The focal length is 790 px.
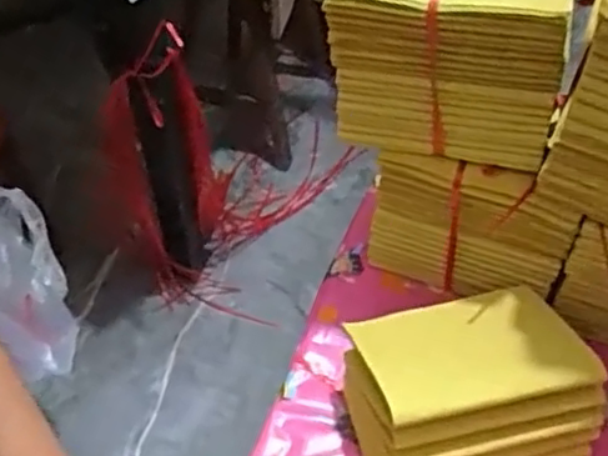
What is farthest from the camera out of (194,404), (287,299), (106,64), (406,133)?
(106,64)

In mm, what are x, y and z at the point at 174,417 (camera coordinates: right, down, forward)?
(-237, 346, 1447)

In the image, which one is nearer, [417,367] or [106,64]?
[417,367]

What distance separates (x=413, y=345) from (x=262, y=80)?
159.5 cm

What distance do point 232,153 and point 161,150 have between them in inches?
15.50

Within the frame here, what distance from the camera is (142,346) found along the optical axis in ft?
5.109

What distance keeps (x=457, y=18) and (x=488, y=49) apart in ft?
0.097

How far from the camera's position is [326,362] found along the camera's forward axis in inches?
26.33

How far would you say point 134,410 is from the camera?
144.6cm

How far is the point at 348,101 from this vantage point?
0.602m

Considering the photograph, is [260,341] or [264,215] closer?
[260,341]

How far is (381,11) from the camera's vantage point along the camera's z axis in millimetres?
534

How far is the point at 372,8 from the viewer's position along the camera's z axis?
53.5 centimetres

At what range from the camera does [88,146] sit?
1.909 m

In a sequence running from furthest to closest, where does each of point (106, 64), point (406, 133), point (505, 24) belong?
point (106, 64) → point (406, 133) → point (505, 24)

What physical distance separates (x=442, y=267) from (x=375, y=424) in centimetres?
17.9

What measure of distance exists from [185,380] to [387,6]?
109.7 centimetres

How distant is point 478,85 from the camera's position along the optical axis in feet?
1.780

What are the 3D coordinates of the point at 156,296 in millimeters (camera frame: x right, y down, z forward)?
(-297, 139, 1603)

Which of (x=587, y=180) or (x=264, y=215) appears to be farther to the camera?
(x=264, y=215)

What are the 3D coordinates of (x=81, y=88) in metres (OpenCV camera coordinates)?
(-0.523, -0.329, 1.869)

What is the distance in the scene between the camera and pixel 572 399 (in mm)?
547

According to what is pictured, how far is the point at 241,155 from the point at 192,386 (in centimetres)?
57.5
